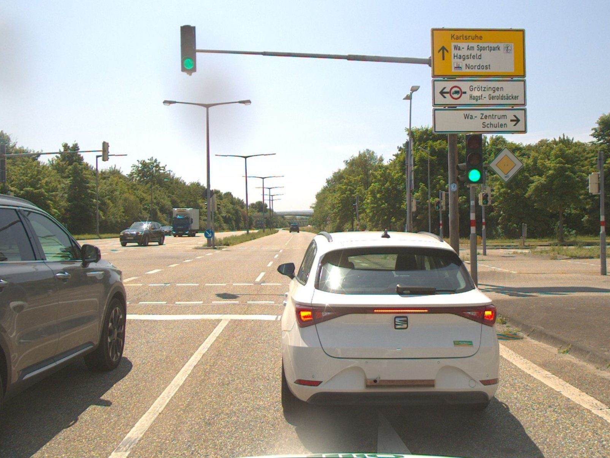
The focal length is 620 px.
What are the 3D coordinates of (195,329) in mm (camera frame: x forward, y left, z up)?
(8996, 1597, -1395)

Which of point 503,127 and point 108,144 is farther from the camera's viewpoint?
point 108,144

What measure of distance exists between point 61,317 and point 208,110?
3617 cm

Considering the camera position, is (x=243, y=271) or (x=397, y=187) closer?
(x=243, y=271)

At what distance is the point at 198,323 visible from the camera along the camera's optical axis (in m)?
9.53

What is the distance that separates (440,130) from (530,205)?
1665 inches

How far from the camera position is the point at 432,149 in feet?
198

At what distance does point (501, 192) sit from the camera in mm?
55233

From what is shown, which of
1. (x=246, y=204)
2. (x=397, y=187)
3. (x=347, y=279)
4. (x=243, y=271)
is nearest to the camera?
(x=347, y=279)

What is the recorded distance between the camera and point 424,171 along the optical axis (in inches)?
2381

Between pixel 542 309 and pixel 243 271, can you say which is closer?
pixel 542 309

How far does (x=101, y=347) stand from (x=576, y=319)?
6.62 meters

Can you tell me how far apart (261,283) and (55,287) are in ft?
37.3

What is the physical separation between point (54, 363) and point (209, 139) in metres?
35.8

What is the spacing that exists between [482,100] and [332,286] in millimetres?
13359

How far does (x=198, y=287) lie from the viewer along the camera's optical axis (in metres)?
15.1

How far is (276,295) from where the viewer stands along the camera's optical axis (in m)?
13.6

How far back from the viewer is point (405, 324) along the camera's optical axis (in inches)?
167

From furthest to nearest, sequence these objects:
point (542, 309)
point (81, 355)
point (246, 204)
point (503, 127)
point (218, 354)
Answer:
point (246, 204) > point (503, 127) > point (542, 309) > point (218, 354) > point (81, 355)

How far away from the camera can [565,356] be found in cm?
706

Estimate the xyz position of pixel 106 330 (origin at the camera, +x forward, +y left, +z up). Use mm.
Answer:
(6327, 2015, -984)

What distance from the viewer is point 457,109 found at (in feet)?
53.6

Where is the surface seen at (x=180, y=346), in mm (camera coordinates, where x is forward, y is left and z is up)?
(7876, 1581, -1418)
